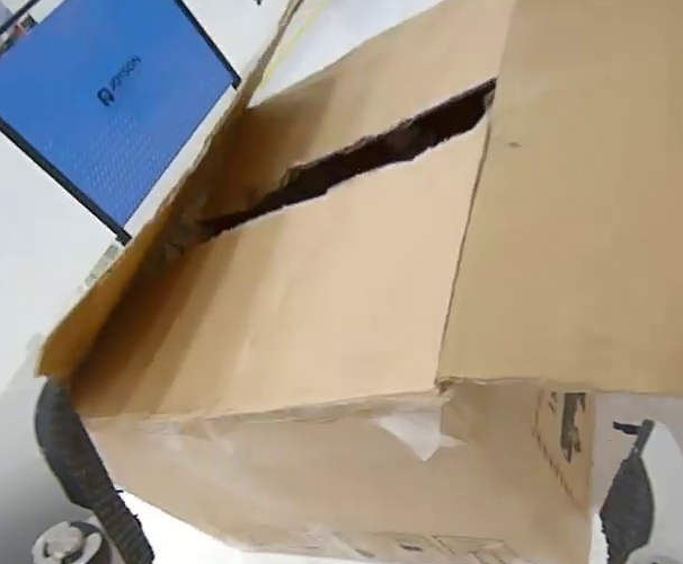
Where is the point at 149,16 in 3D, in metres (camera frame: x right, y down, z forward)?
(-1.120, -1.530, 3.492)

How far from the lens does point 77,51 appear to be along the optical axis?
10.266ft

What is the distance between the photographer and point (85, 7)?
320.4 centimetres

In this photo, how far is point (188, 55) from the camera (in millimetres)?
3653

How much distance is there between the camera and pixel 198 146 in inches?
143.20

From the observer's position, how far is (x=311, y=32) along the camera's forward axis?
4.067 meters

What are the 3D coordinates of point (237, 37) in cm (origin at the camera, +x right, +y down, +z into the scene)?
(-69.0, -159.7, 396.0)

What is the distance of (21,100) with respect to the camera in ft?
9.436

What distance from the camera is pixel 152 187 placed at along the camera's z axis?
10.911 feet

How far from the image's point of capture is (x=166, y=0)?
11.775ft

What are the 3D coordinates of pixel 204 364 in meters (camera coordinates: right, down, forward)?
(-0.058, 0.035, 0.228)

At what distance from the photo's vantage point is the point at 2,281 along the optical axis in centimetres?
264.2
